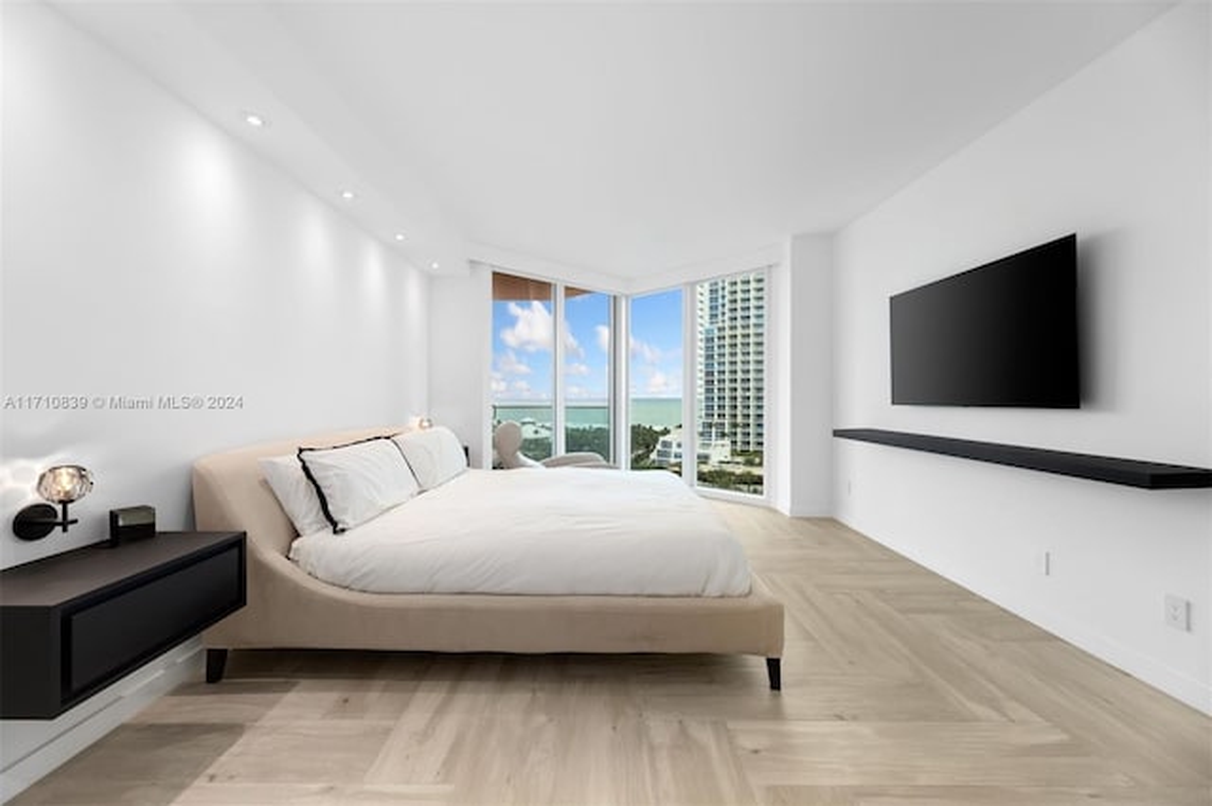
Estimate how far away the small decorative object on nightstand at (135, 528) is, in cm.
184.9
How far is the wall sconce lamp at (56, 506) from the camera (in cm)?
160.9
